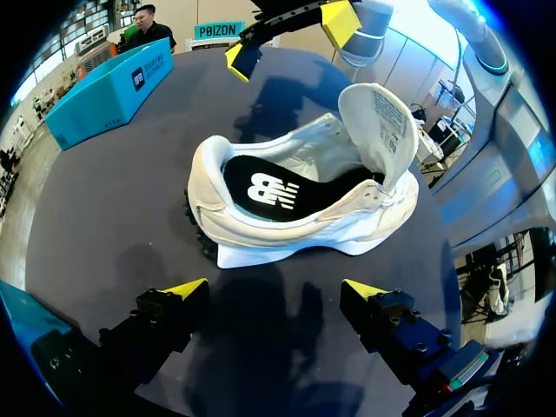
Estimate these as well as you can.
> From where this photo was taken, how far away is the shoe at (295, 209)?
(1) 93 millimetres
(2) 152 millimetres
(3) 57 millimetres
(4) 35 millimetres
(2) 152 millimetres
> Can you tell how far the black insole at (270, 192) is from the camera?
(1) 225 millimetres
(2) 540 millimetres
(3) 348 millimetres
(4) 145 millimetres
(4) 145 millimetres
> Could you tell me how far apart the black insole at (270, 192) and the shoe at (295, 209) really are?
26 millimetres
